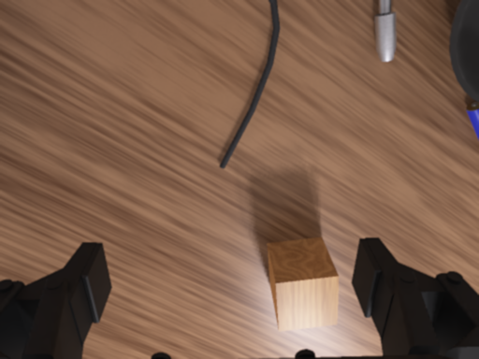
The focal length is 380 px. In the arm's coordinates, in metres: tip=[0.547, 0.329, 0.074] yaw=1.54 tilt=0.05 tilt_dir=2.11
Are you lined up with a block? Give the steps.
Block: pixel (303, 284)
Going straight down, the gripper lands at: (224, 153)
Error right in the image ~ 0.046 m
Error up in the image ~ -0.073 m
Image right, in the arm's axes = (cos(yaw), sin(yaw)) = (cos(1.54), sin(1.54)) = (0.031, 1.000)
Image up, in the arm's axes = (-sin(yaw), cos(yaw)) = (-1.000, 0.031)
Move = error right * image right + error up * image up = 0.046 * (0.031, 1.000) + (-0.073) * (-1.000, 0.031) = (0.074, 0.044) m
Target = tip + move = (0.547, 0.329) + (0.074, 0.044) = (0.621, 0.373) m
Length of the move = sqrt(0.074**2 + 0.044**2) = 0.086 m
Lined up (within 0.02 m)? 0.086 >= 0.02, so no
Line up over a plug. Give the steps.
Plug: pixel (385, 31)
Going straight down, the gripper lands at: (224, 153)
Error right in the image ~ 0.086 m
Error up in the image ~ 0.072 m
Image right, in the arm's axes = (cos(yaw), sin(yaw)) = (cos(1.54), sin(1.54)) = (0.031, 1.000)
Image up, in the arm's axes = (-sin(yaw), cos(yaw)) = (-1.000, 0.031)
Move = error right * image right + error up * image up = 0.086 * (0.031, 1.000) + 0.072 * (-1.000, 0.031) = (-0.069, 0.088) m
Target = tip + move = (0.547, 0.329) + (-0.069, 0.088) = (0.478, 0.417) m
Length of the move = sqrt((-0.069)**2 + 0.088**2) = 0.112 m
Lined up before moving (within 0.02 m)? 0.112 >= 0.02, so no
